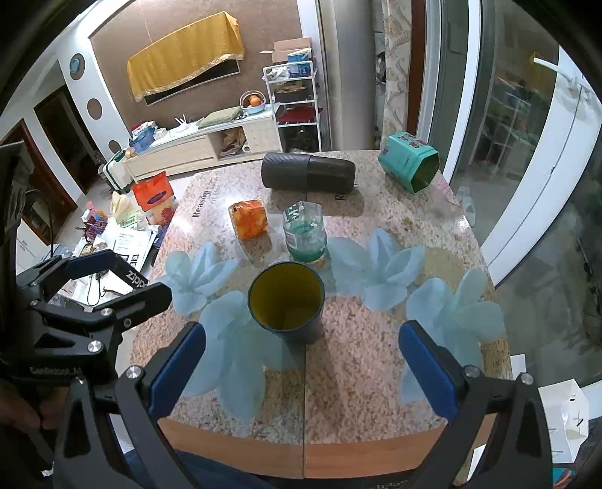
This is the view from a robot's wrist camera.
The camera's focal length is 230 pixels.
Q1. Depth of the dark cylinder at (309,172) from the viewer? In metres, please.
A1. The camera is 0.411 meters from the dark cylinder at (309,172).

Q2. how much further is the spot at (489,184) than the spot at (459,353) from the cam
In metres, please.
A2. Around 1.142 meters, I think.

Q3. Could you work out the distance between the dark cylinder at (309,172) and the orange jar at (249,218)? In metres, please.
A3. Roughly 0.140 meters.

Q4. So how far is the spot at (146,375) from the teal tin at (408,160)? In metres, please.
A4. The distance is about 0.461 meters.

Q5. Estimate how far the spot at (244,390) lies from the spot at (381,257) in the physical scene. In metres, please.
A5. Straight line: 0.292 meters.

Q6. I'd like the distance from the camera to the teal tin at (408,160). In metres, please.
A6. It's roughly 0.373 meters from the lens.

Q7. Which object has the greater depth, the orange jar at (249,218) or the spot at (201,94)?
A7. The spot at (201,94) is further away.

